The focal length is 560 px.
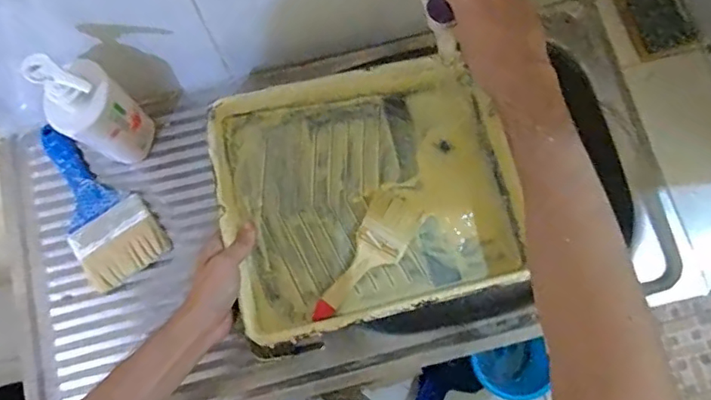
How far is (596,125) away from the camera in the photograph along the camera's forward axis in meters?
0.724

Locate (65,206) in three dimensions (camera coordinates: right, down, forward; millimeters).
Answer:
(-358, 8, 687)

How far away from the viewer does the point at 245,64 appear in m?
0.682

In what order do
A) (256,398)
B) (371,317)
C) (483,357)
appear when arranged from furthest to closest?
(483,357) → (256,398) → (371,317)

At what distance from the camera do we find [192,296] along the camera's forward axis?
0.550m

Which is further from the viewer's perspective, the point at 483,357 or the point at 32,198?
the point at 483,357

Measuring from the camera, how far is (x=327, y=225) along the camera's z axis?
636 mm

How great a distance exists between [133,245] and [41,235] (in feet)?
0.406

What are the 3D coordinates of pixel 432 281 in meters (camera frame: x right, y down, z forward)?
(0.089, 0.094, 0.637)

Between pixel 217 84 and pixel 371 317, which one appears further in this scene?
pixel 217 84

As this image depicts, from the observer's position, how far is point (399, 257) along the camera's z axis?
2.049 ft

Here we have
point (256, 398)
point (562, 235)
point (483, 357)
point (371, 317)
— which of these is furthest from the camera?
point (483, 357)

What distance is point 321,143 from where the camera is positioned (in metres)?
0.668

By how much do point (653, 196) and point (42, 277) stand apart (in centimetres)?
75.2

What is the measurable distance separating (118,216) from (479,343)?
45.2cm

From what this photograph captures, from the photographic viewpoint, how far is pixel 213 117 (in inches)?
24.90

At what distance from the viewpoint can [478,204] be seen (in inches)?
27.15

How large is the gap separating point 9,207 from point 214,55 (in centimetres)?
33.8

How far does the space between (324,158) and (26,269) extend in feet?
1.284

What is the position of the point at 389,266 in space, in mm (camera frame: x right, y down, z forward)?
(38, 74, 622)

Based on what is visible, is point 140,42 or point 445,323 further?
point 445,323

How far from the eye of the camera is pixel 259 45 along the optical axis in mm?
661

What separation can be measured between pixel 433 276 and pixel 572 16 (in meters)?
0.396
